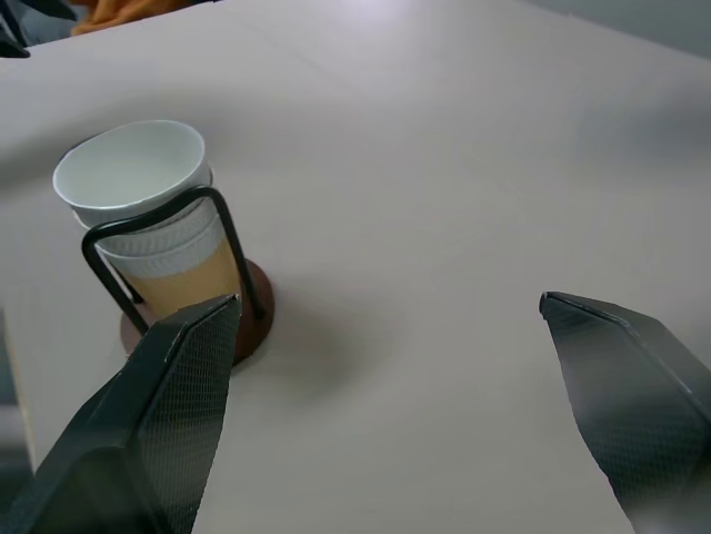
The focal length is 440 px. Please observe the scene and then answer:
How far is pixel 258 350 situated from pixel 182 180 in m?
0.129

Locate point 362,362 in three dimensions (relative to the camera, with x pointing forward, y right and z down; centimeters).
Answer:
(27.4, 0.7, 5.7)

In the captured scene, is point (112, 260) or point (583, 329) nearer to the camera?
point (583, 329)

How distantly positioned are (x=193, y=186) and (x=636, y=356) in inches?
7.21

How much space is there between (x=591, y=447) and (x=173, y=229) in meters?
0.186

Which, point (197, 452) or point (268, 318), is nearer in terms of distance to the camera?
point (197, 452)

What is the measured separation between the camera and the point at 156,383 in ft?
0.211

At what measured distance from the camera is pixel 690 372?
2.53 inches

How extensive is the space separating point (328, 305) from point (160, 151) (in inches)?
5.76

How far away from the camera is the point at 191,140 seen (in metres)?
0.211

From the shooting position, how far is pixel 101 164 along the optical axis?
0.681 ft

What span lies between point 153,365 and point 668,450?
0.078 meters

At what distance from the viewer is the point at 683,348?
6.9cm

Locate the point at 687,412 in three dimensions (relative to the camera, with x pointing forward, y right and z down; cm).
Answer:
(6.1, 4.7, 2.0)

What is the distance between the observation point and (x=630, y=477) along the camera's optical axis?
0.236 feet

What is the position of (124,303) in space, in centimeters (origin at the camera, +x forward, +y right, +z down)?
(23.2, -12.0, 1.8)

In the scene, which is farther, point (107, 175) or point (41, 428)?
point (41, 428)

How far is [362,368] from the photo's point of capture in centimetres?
27.0

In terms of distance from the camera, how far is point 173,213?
0.633ft

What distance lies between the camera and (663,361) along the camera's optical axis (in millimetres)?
66

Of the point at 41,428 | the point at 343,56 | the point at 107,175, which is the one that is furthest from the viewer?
the point at 343,56

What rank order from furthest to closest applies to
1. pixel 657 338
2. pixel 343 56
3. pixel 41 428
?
pixel 343 56 > pixel 41 428 > pixel 657 338

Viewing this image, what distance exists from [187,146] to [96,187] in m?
0.045
